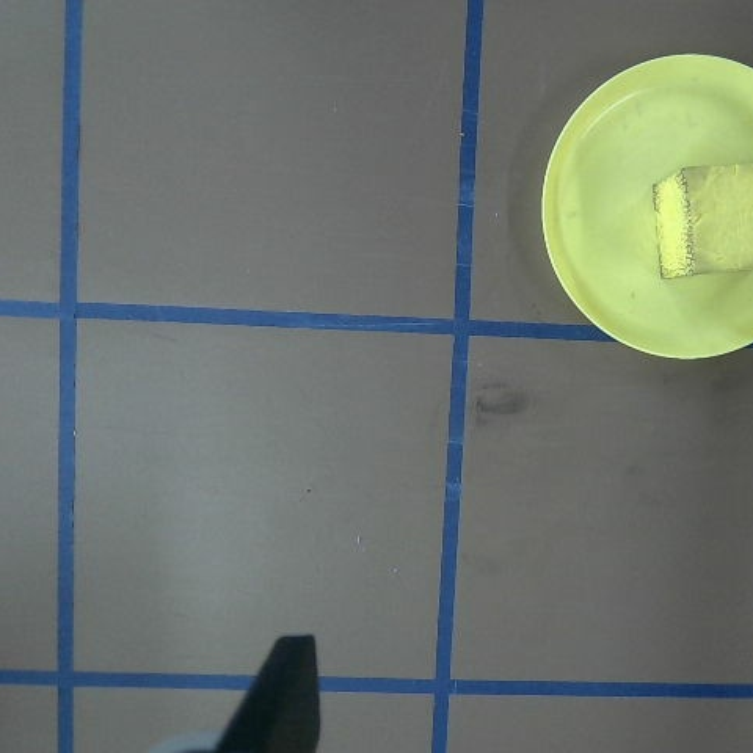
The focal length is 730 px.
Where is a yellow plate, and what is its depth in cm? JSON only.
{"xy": [601, 189], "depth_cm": 45.9}
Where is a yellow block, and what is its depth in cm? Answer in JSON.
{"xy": [730, 218], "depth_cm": 40.4}
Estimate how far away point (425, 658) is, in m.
0.481
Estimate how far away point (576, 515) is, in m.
0.478
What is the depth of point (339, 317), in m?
0.458
